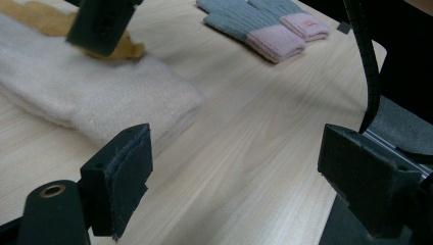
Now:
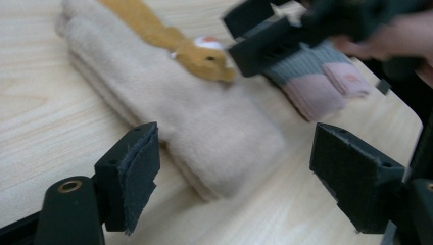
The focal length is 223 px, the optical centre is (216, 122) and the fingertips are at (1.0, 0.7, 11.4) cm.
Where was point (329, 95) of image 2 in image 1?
[288, 38]
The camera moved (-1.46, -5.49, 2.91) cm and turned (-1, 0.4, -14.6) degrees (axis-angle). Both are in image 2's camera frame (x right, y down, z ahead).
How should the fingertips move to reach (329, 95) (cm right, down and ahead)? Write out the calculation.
Match in image 1: (288, 38)
Lens distortion: small
Without the rotation = (288, 38) rotated by (1, -0.4, 14.6) degrees = (306, 55)
Disparity in y = 55 − 95 = -40 px
Pixels from centre = 55 − 122 = -67 px
Depth = (focal length × move down − pixels from centre × move ahead) / disparity = (223 × (-5.49) − (-67) × 2.91) / (-40) = (-1224.27 − (-194.97)) / (-40) = -1029.3 / (-40) = 25.7 cm
Right of the camera = (x − centre x) × depth / focal length = (329 − 216) × 25.7 / 223 = 13.0 cm
Down from the camera = (y − centre y) × depth / focal length = (95 − 122) × 25.7 / 223 = -3.1 cm
From the fingertips = (right, down, depth) − fingertips = (13.0, -3.1, 25.7) − (1.0, 0.7, 11.4) = (12.0, -3.8, 14.3) cm
Between the fingers? no
